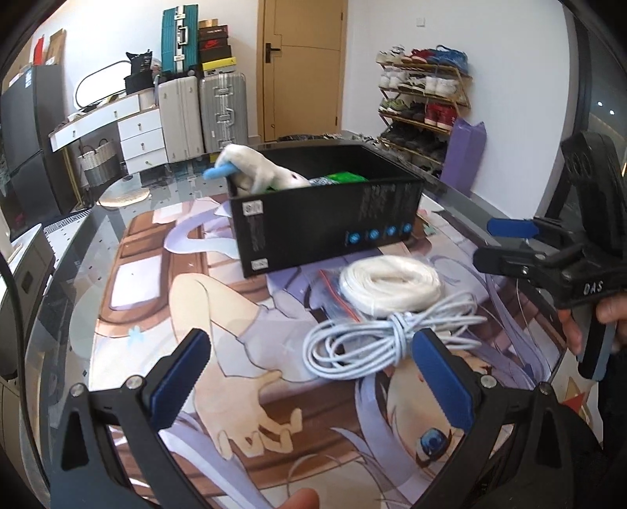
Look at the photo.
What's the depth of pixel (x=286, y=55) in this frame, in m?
1.66 meters.
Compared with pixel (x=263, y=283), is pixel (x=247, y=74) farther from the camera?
Yes.
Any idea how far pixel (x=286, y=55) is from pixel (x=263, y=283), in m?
Somewhere around 2.47 meters.
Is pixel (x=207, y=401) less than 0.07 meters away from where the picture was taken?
No.
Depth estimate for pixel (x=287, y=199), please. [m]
Somewhere near 0.17 meters.
